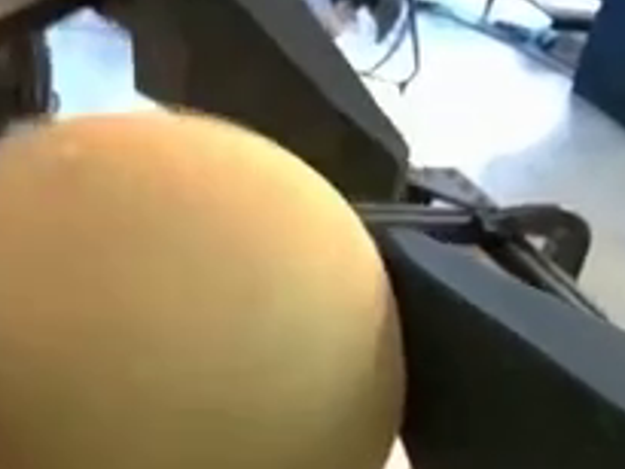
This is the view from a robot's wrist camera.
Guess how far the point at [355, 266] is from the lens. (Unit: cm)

The point at [355, 266] sits about 9.5 cm away.

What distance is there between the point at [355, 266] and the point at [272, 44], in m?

0.069 m or so.

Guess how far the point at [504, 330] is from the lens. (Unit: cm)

Roughly 8.7 cm.

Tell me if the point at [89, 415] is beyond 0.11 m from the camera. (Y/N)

N

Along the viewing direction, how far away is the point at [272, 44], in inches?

The point at [272, 44] sits about 6.1 in away.

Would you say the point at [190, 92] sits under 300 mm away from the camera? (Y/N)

Y

